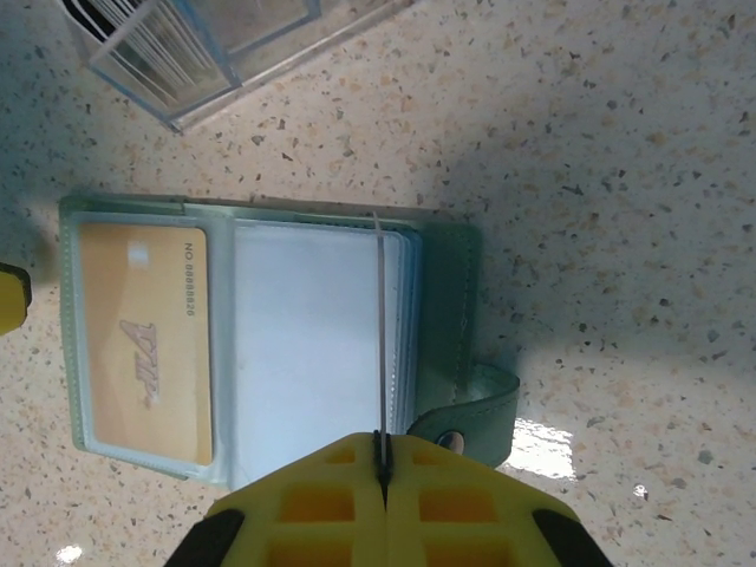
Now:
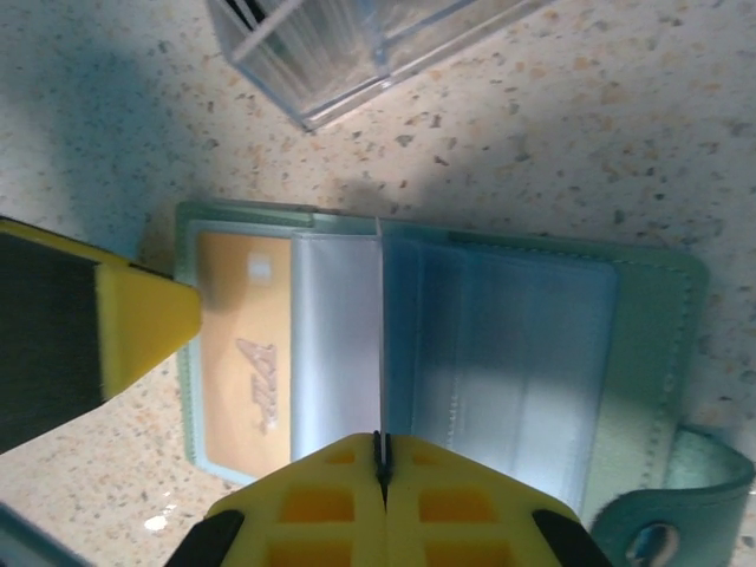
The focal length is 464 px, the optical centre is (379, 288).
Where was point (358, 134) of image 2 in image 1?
[220, 134]
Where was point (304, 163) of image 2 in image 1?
[175, 160]
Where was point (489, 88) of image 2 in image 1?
[321, 98]
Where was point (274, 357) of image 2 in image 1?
[154, 335]
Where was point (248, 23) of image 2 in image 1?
[100, 34]
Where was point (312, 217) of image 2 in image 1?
[183, 207]
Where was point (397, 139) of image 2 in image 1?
[252, 139]
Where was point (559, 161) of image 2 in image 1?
[375, 156]
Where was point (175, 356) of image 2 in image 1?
[59, 343]
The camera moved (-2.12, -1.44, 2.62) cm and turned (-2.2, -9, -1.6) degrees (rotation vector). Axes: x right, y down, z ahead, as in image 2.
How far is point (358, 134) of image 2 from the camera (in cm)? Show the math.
Match in image 1: (220, 134)
Lens distortion: small
With the camera's turn undone = (220, 134) rotated by (2.2, 9, 1.6) degrees = (301, 117)
Shift in x = 301 − 358 = -57 px
Pixels from centre = 301 − 379 = -78 px
Depth = (focal length × move right − pixels from centre × move ahead) ÷ shift = (464 × (-2.12) − (-78) × 2.62) ÷ (-57) = (-983.68 − (-204.36)) ÷ (-57) = -779.32 ÷ (-57) = 13.7 cm
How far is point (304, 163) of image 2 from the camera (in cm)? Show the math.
Match in image 1: (175, 160)
Lens distortion: small
With the camera's turn undone = (175, 160) rotated by (2.2, 9, 1.6) degrees = (259, 144)
Shift in x = 259 − 304 = -45 px
Pixels from centre = 259 − 379 = -120 px
Depth = (focal length × move right − pixels from centre × move ahead) ÷ shift = (464 × (-2.12) − (-120) × 2.62) ÷ (-45) = (-983.68 − (-314.4)) ÷ (-45) = -669.28 ÷ (-45) = 14.9 cm
